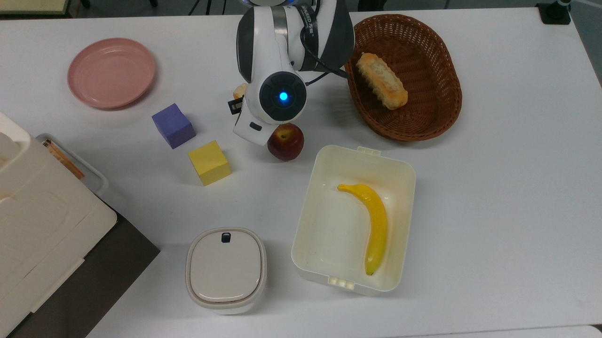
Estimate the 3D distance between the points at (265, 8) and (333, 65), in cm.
13.2
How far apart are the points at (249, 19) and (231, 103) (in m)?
0.238
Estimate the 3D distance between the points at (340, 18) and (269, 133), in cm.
23.1
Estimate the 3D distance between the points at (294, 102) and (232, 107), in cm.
26.1
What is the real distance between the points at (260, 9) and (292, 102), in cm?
14.9
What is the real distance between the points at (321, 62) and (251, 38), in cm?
11.3
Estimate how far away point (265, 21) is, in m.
0.606
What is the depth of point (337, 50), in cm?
63.3
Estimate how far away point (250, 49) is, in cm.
61.2
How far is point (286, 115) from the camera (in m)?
0.607
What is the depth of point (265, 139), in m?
0.748
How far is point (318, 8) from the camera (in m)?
0.632
